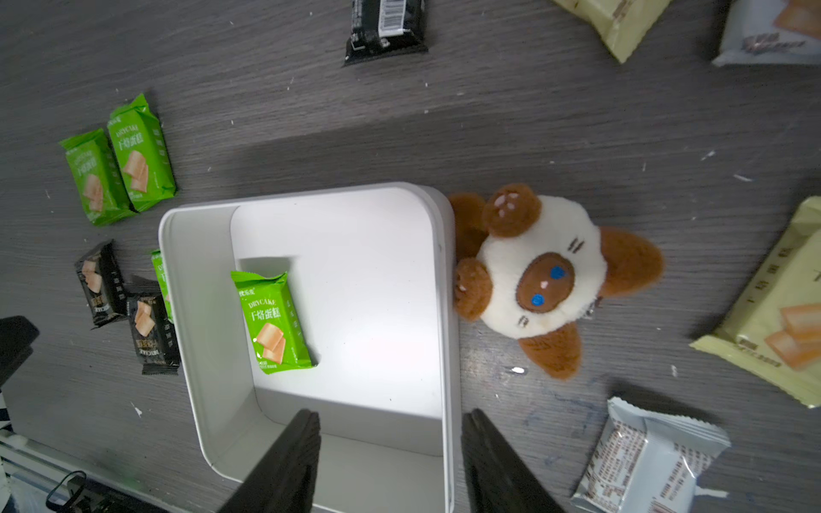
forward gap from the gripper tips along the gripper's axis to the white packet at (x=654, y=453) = 35 millimetres
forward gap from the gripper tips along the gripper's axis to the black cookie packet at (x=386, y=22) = 136 millimetres
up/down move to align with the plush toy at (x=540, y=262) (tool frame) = 23 millimetres up
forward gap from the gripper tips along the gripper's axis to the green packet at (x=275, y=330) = 111 millimetres
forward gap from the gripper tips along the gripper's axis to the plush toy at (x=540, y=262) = 62 millimetres
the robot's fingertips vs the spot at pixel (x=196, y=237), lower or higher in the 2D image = lower
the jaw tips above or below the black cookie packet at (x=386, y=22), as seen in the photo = below
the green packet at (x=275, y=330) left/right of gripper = left
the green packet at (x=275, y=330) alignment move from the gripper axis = 97 millimetres left, then 57 millimetres down
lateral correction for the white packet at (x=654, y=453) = right
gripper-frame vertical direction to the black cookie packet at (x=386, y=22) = up
